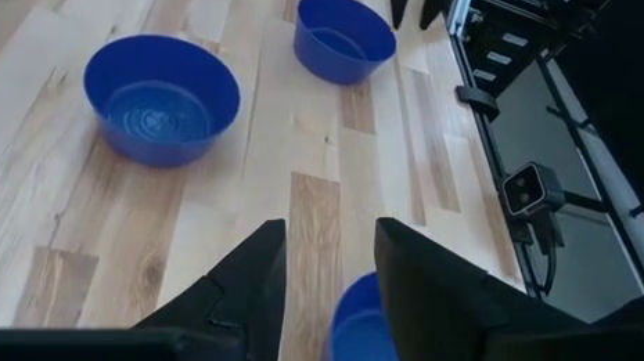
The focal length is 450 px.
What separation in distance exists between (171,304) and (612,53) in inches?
125.07

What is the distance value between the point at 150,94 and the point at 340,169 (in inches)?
7.47

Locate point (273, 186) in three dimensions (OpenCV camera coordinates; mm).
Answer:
(-43, 5, 395)

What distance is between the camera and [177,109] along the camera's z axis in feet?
1.31

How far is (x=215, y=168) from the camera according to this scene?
38.1cm

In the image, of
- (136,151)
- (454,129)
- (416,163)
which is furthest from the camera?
(454,129)

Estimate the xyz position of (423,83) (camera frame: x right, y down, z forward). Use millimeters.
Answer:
(129, -126, 584)

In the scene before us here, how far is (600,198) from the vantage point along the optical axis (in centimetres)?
230.5

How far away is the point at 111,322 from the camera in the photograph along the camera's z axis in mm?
280

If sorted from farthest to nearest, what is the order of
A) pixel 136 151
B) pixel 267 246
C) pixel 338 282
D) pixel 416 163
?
pixel 416 163
pixel 338 282
pixel 136 151
pixel 267 246

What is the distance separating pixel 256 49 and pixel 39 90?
0.748 ft

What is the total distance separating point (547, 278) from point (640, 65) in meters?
2.59

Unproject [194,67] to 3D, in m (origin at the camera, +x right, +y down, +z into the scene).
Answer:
(-0.116, -0.103, 0.397)

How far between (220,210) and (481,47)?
673 millimetres

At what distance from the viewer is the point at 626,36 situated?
2.57 metres

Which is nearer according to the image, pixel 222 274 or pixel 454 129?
pixel 222 274

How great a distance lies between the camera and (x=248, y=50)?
49.1cm

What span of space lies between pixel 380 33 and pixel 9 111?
40.1 cm

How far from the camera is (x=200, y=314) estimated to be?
61mm

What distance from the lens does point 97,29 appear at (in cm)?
42.2

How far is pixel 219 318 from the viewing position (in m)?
0.06

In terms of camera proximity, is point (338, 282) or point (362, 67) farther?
point (362, 67)

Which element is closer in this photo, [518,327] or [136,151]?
[518,327]
